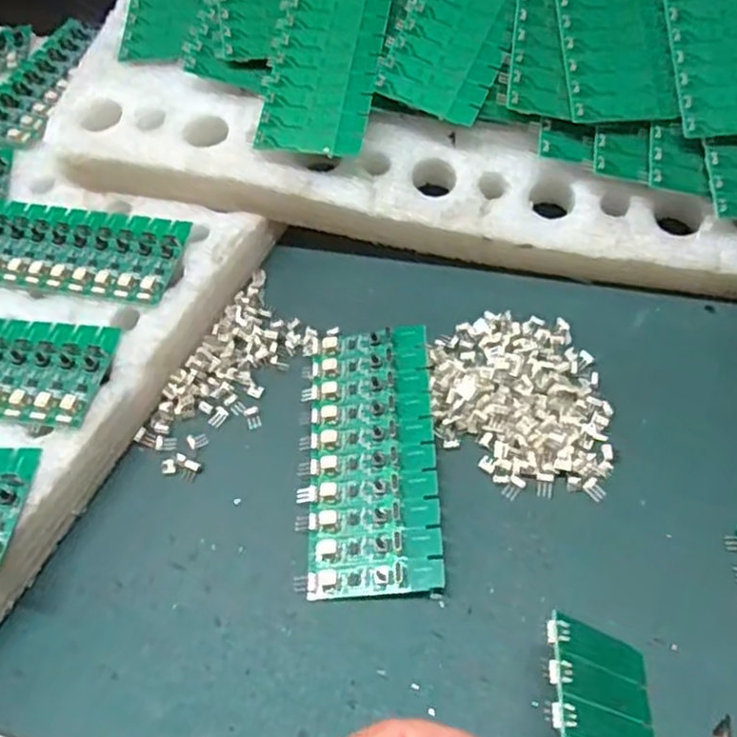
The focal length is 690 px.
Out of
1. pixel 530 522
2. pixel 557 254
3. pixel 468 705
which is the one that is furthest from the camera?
pixel 557 254

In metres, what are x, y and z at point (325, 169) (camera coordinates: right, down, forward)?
(-0.025, -0.116, 0.403)

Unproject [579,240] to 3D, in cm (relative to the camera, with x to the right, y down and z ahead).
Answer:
(11.8, -7.1, 38.5)

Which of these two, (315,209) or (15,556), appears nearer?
(15,556)

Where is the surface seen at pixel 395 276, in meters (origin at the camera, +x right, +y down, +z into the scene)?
(0.017, -0.056, 0.424)

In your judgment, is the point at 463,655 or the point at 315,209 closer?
the point at 463,655

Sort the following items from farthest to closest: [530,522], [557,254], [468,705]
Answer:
1. [557,254]
2. [530,522]
3. [468,705]

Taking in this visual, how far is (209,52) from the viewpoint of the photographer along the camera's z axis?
420 mm

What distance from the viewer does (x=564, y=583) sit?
0.314 meters

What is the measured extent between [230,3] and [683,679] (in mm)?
438

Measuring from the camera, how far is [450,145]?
16.15 inches

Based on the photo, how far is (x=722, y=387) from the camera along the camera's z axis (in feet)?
1.188

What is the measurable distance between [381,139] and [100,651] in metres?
0.309

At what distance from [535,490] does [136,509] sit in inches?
7.82

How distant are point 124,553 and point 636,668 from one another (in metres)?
0.236

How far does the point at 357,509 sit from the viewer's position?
332 millimetres

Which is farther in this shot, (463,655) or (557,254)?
(557,254)

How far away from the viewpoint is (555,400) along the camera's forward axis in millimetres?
353

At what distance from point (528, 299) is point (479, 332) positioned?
3.9 cm

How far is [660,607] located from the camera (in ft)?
0.997

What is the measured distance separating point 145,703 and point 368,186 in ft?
0.939

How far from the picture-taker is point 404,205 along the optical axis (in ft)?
1.299

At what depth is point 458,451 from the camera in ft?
1.149
